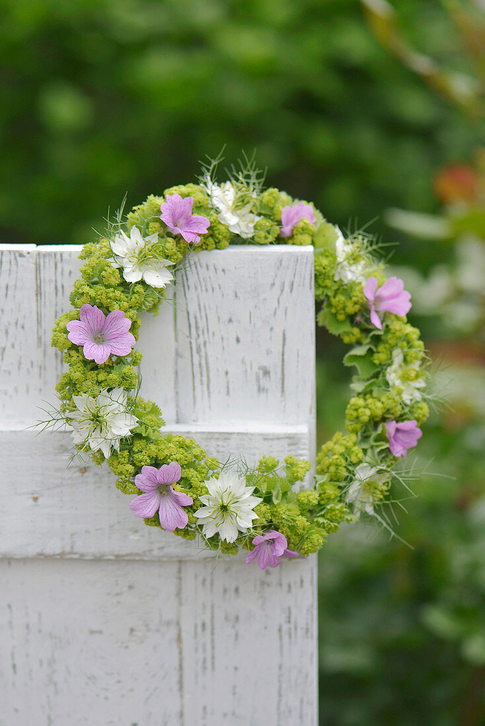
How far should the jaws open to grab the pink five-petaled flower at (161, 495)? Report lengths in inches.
1.4 in
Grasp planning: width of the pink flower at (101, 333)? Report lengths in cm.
3.7 cm
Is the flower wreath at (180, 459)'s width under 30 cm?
Yes
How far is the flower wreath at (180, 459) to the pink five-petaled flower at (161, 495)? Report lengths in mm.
22 mm
